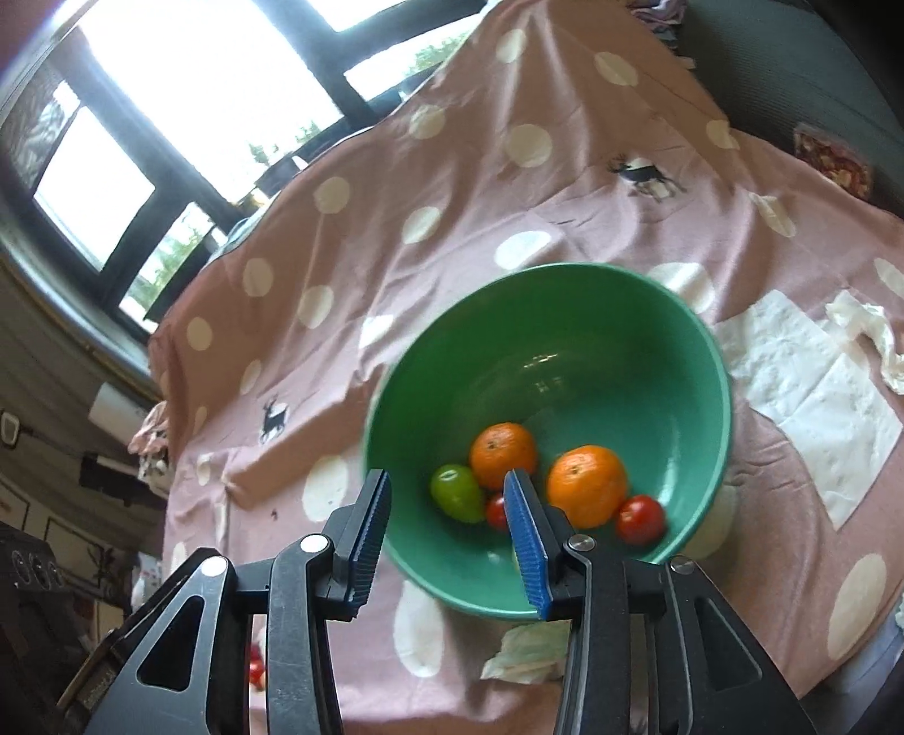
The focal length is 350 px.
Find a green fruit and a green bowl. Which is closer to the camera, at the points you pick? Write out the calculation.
Green fruit: at (455, 492), depth ≈ 21.2 cm
Green bowl: at (565, 362), depth ≈ 23.9 cm
Comparison: 21.2 < 23.9
Closer to the camera: green fruit
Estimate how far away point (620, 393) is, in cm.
21.3
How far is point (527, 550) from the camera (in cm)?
8.0
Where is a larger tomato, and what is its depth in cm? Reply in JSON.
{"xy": [640, 518], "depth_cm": 14.7}
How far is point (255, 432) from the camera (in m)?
0.447
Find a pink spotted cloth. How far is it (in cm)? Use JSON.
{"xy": [464, 187], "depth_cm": 44.0}
